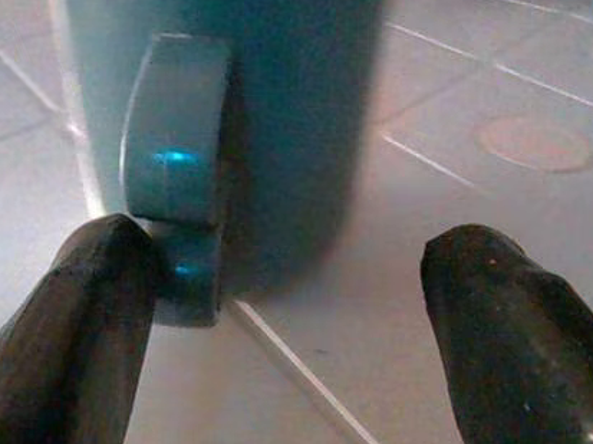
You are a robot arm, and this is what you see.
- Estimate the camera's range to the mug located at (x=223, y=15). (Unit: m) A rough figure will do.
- about 0.10 m
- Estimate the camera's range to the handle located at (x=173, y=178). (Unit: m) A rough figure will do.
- about 0.09 m
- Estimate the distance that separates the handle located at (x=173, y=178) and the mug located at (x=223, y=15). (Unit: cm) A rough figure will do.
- about 3 cm
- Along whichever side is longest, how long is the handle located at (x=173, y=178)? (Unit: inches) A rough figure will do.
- about 2 in
